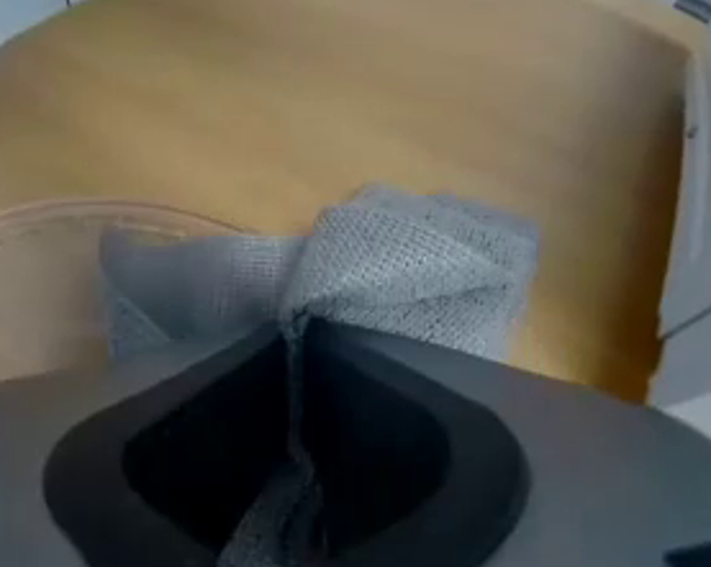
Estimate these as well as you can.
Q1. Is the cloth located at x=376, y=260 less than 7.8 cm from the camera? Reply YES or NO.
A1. NO

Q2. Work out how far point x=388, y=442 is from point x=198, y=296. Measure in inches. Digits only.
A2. 2.9

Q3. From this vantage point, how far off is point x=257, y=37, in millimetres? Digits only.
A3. 205

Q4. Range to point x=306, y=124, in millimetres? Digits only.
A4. 176

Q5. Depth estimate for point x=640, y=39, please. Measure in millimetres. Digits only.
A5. 265

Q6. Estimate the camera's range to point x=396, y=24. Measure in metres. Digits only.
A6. 0.228

